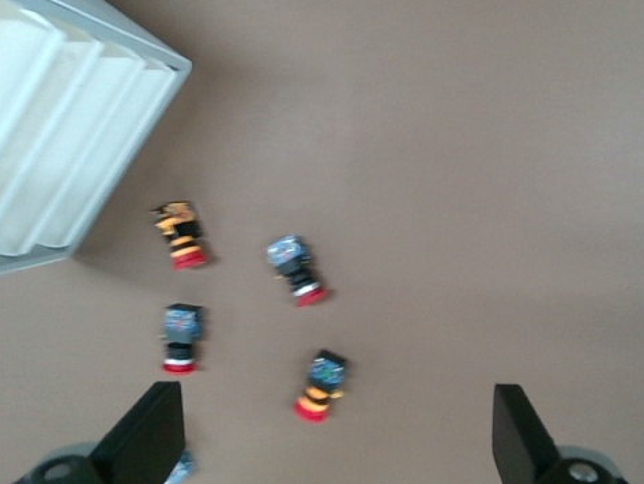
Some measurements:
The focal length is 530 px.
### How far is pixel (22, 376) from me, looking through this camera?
approx. 720 mm

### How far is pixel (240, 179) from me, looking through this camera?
approx. 625 mm

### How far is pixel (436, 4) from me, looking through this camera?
approx. 553 mm

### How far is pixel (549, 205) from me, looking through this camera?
approx. 555 mm

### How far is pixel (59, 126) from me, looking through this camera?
approx. 512 mm

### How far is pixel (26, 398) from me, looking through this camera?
approx. 723 mm

